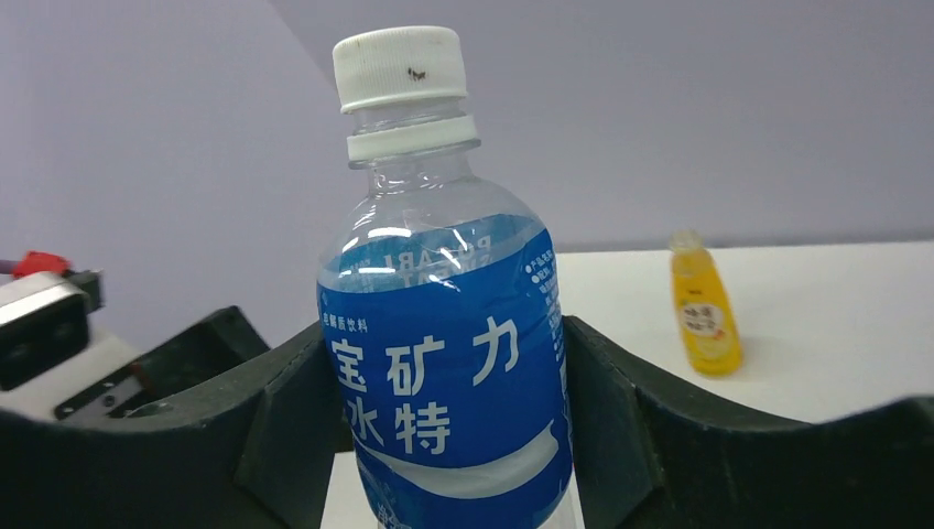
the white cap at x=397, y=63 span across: 0.016 m
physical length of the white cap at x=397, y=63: 0.031 m
